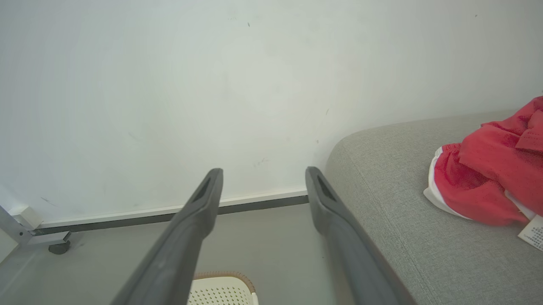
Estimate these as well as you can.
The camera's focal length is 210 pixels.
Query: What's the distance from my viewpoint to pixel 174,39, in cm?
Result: 49.3 cm
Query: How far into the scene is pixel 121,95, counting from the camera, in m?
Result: 0.558 m
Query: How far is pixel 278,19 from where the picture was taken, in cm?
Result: 47.8 cm
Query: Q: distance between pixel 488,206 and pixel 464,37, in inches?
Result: 20.4 in
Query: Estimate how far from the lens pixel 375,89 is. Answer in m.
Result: 0.563 m
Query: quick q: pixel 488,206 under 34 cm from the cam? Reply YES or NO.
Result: YES
